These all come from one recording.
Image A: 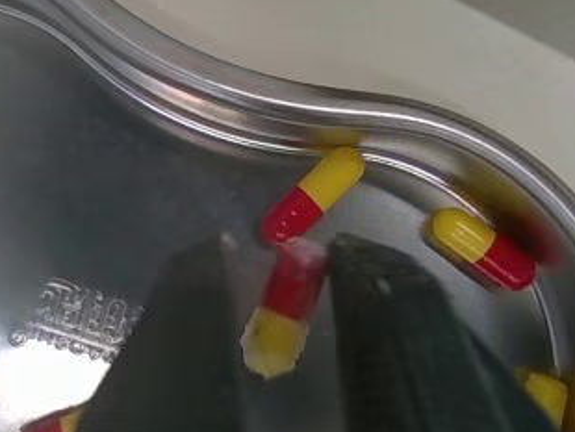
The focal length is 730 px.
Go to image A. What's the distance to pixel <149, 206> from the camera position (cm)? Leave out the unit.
13.6
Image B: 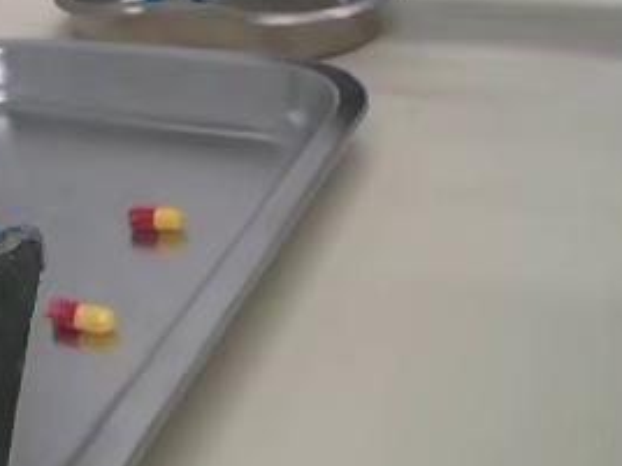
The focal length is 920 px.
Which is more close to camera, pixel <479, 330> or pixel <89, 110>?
pixel <479, 330>
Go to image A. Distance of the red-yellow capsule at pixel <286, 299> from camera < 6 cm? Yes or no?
No.
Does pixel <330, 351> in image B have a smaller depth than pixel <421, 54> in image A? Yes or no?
No.
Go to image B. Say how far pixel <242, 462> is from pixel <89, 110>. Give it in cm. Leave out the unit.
21.5
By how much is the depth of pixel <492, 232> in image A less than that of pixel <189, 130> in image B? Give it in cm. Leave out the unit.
23.7
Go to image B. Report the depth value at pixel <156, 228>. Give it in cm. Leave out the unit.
30.8
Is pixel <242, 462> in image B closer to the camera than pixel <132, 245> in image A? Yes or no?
No.
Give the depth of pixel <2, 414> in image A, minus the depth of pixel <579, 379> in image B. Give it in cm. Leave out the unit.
-10.3
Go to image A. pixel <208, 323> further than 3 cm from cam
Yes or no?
Yes.
